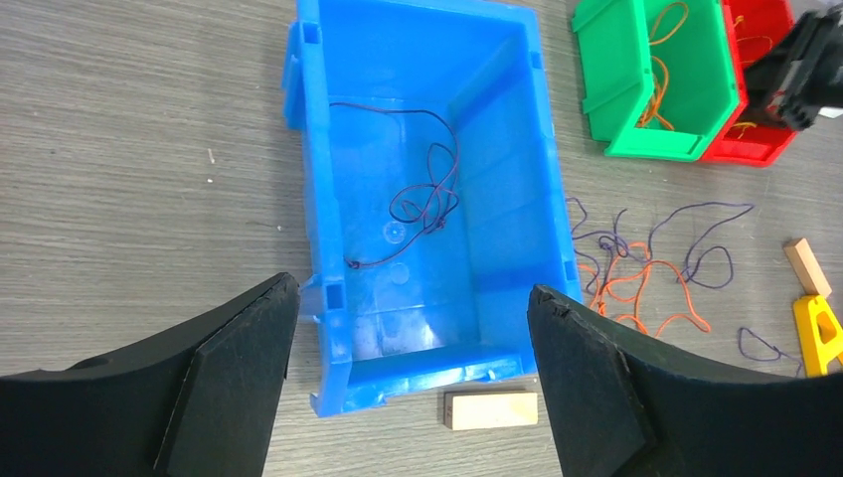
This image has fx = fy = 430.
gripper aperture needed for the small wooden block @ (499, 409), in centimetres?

2.5 centimetres

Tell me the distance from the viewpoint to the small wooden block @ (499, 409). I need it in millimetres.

329 millimetres

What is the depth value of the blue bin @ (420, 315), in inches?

13.1 inches

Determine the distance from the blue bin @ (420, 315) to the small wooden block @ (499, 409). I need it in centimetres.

9.5 centimetres

